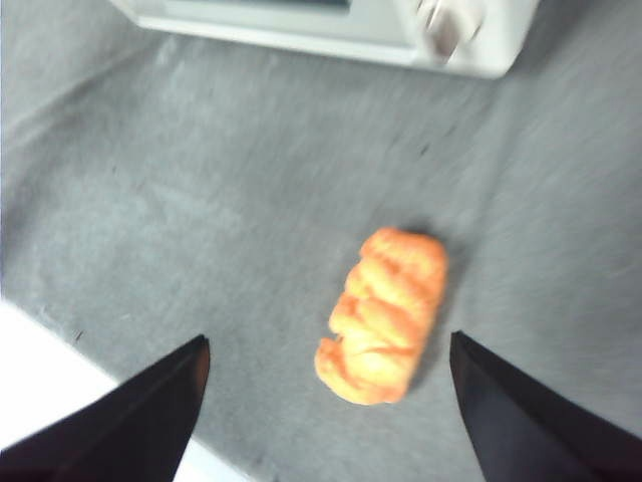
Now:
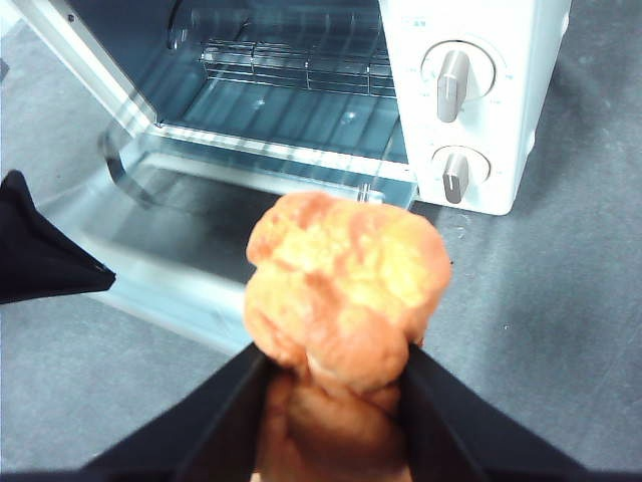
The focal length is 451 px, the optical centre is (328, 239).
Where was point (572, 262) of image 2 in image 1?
[577, 125]
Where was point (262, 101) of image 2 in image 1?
out of view
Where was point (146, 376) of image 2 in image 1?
[162, 250]
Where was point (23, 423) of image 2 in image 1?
[64, 292]
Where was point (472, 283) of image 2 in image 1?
[467, 153]
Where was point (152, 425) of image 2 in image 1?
on the gripper
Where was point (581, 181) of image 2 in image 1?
[601, 32]
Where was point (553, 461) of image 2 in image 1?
on the gripper
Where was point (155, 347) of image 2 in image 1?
[168, 225]
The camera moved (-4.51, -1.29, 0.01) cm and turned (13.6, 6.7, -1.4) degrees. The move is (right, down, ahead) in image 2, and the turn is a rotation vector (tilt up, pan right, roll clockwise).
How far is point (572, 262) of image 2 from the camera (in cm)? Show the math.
Match in image 1: (577, 125)
Lens distortion: small
With the camera's turn undone = (577, 125) rotated by (-13.6, -6.7, 1.4) degrees = (507, 243)
Parallax in x = 507 − 572 = -65 px
Pixels from centre = 507 − 328 = 179 px
Depth = (focal length × move right − pixels from centre × move ahead) ÷ parallax = (451 × (-4.51) − 179 × 0.01) ÷ (-65) = (-2034.01 − 1.79) ÷ (-65) = -2035.8 ÷ (-65) = 31.3 cm
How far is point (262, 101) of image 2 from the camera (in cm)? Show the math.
Match in image 1: out of view, so can't triangulate
Estimated depth ≈ 45.5 cm
